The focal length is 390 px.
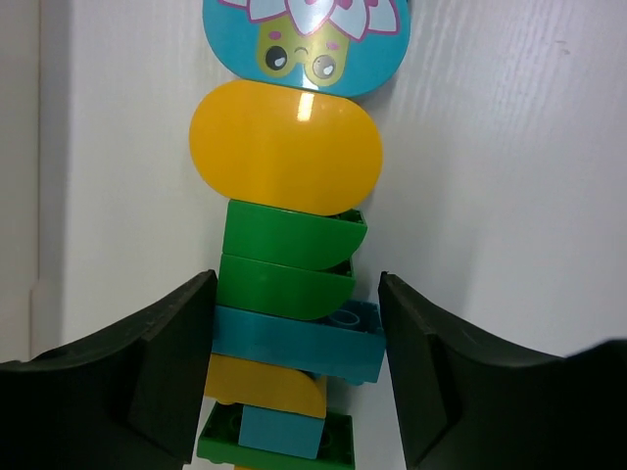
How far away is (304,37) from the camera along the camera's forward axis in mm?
114

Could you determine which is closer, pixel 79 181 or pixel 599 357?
pixel 599 357

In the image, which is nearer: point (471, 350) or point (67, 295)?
point (471, 350)

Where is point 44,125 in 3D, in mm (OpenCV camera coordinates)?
(-113, -45, 157)

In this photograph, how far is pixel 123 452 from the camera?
0.07 m

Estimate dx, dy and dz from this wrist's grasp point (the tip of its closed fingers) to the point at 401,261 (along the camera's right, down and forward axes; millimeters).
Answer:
(42, -7, 13)

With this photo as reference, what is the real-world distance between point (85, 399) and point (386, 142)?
0.417 feet

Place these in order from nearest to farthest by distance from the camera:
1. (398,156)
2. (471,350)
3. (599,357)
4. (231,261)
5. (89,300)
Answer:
(599,357) < (471,350) < (231,261) < (398,156) < (89,300)

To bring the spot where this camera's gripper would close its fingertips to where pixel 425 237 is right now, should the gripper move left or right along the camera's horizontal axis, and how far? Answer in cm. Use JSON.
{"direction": "right", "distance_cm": 5.2}

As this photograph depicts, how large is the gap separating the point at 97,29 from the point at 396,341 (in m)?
0.16

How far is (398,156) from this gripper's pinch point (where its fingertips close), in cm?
6.3

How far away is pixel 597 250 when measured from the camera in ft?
0.51

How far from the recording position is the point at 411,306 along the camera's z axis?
0.11m

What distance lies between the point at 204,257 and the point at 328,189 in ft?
0.24

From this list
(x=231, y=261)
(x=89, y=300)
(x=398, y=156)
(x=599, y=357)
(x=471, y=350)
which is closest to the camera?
(x=599, y=357)

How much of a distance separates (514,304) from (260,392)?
0.367 feet

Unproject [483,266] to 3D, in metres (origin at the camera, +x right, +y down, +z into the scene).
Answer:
(0.070, 0.013, 0.161)

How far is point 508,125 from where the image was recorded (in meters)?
0.15

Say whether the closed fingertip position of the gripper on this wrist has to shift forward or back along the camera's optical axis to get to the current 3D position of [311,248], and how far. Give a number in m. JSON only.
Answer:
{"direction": "back", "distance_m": 0.020}

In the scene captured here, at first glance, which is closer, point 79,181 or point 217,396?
point 217,396

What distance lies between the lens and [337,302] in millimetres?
133

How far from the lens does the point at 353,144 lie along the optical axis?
12.1cm

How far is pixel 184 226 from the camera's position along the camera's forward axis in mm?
165

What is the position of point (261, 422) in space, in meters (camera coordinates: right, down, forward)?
(-0.021, 0.071, 0.144)

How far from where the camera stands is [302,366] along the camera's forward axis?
0.14 meters

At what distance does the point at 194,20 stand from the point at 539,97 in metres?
0.13

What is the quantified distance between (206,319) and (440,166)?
0.10m
